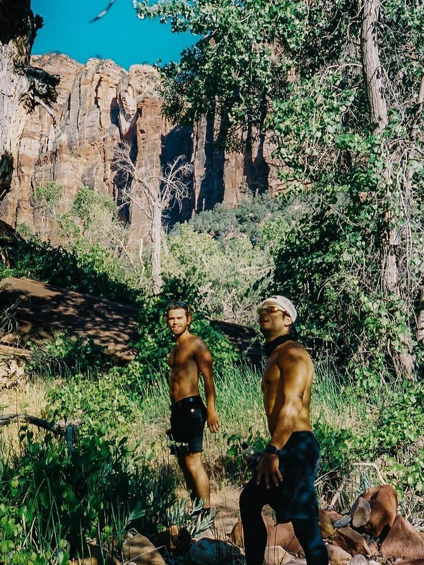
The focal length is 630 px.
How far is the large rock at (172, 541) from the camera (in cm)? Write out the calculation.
Edges: (152, 540), (191, 540)
Actual size ≈ 24.2 cm
Size in the image = 191 - 152 = 39 px
Depth = focal length × actual size / size in the image = 630 × 24.2 / 39 = 390.9 cm
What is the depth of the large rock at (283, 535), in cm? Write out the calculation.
Edges: (267, 545), (300, 545)
Actual size ≈ 21.8 cm
Size in the image = 300 - 267 = 33 px
Depth = focal length × actual size / size in the image = 630 × 21.8 / 33 = 416.2 cm
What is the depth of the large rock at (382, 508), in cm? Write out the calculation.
Edges: (377, 485), (380, 536)
Actual size ≈ 34.5 cm
Size in the image = √((380 - 377)² + (536 - 485)²) = 51 px
Depth = focal length × actual size / size in the image = 630 × 34.5 / 51 = 426.2 cm
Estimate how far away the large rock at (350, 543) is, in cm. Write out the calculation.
Edges: (334, 529), (372, 555)
Actual size ≈ 30.1 cm
Size in the image = √((372 - 334)² + (555 - 529)²) = 46 px
Depth = focal length × actual size / size in the image = 630 × 30.1 / 46 = 412.2 cm
